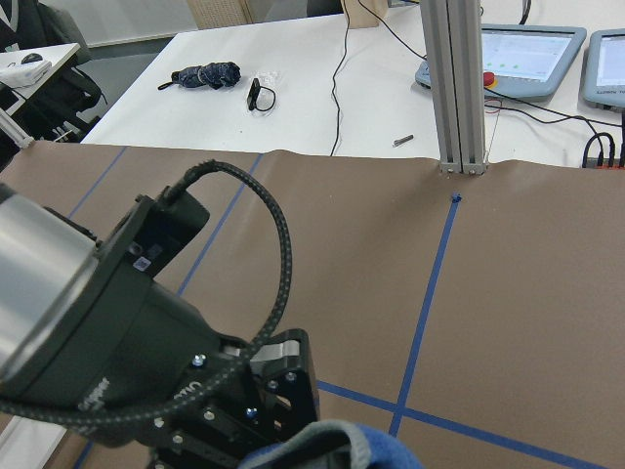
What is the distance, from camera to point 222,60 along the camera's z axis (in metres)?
1.464

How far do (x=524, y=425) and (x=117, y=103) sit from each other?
1504 millimetres

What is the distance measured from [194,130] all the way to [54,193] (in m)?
0.390

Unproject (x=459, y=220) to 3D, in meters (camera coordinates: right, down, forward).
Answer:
(0.215, -0.019, 0.667)

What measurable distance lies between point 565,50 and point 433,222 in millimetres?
553

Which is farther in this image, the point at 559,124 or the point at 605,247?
the point at 559,124

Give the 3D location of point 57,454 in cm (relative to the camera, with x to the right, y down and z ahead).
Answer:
(-36.8, 31.8, 64.4)

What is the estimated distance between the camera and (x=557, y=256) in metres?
0.585

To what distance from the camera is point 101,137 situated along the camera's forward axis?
1.411 meters

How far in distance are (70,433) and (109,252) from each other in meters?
0.586

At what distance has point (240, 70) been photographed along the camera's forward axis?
137.4cm

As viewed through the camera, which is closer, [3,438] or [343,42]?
[3,438]

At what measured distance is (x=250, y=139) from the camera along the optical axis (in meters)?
1.146

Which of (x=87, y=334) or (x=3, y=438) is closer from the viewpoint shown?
(x=87, y=334)

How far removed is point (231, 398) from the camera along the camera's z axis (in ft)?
0.780

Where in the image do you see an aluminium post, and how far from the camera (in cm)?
(463, 87), 58.5 cm

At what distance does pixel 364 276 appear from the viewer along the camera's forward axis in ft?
2.170

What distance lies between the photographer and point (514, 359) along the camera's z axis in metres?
0.526
